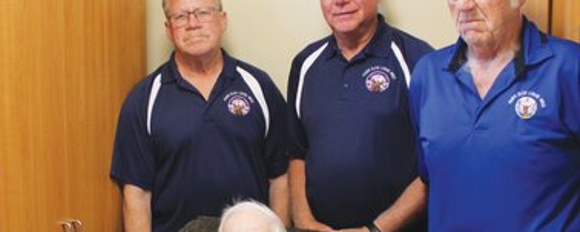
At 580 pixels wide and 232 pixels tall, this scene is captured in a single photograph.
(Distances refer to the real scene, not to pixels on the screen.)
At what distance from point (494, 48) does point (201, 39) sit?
3.12ft

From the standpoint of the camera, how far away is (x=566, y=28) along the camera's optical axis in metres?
2.87

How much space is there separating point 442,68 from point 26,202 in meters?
1.25

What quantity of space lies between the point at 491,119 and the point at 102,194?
1313mm

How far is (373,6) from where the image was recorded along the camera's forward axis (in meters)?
3.16

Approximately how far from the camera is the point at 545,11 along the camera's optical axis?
288cm

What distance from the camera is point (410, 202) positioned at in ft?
9.81

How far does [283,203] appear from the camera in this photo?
10.7 feet

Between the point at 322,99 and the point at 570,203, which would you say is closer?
the point at 570,203

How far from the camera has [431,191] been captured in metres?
2.71

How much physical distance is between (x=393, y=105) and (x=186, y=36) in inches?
26.3

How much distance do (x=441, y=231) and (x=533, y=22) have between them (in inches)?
23.4

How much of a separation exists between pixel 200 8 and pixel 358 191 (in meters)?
0.74

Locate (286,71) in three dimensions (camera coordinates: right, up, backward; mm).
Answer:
(-15, 155, -3616)

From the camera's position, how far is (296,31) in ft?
11.7

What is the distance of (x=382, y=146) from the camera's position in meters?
3.06

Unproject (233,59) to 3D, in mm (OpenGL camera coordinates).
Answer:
(-181, 183, -3318)

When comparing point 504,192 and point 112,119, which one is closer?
point 504,192

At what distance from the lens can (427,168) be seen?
2.76 metres

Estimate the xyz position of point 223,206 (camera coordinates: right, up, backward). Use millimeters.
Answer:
(-204, -277, -3141)
